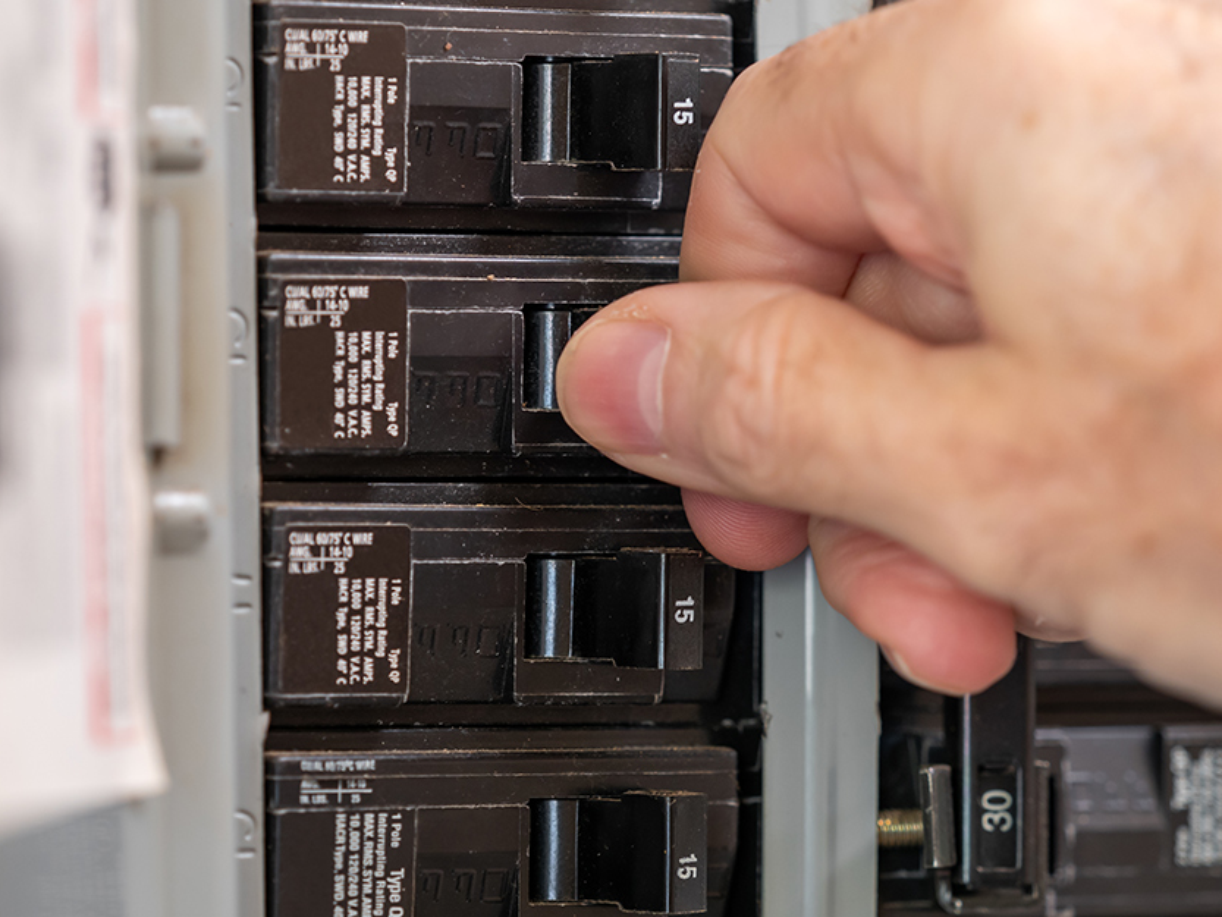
- the camera and the warning label sticker at (346, 611) less than 10 centimeters apart?
- no
- What's the z-distance of the black circuit breaker at (490, 596) from the camera? Round it. Reply in plain English.
- From the lens, the black circuit breaker at (490, 596) is about 15 centimeters away.
- I'm checking: the breaker switch lever at (615, 112) further than 8.9 centimeters from the camera?
- yes
